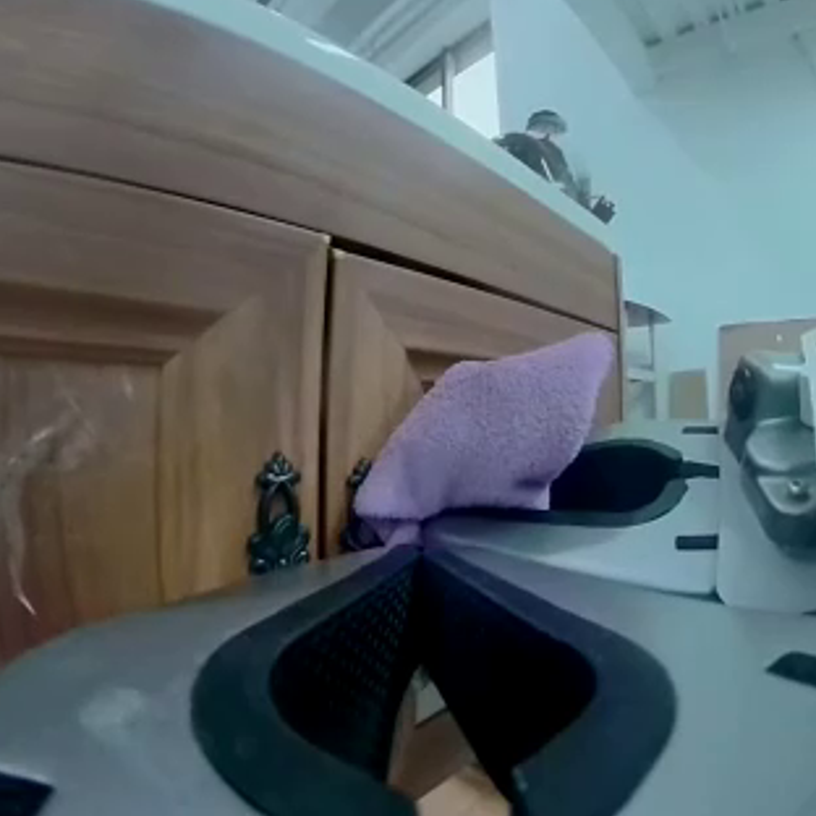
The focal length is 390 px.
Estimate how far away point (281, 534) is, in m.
0.118
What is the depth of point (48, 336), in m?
0.086
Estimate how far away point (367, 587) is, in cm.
8.1
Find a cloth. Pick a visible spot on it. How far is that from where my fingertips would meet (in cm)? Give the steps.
Where the fingertips would meet: at (432, 535), depth ~ 11.0 cm
Cloth: at (498, 427), depth ~ 12.3 cm
Ahead = object depth - fingertip depth = 12.3 - 11.0 = 1.3 cm
Right of the fingertips ~ 2.2 cm
Down from the fingertips ~ -3.0 cm
Straight-line distance = sqrt(ahead**2 + right**2 + down**2) = sqrt(1.3**2 + 2.2**2 + (-3.0)**2) = 3.9 cm
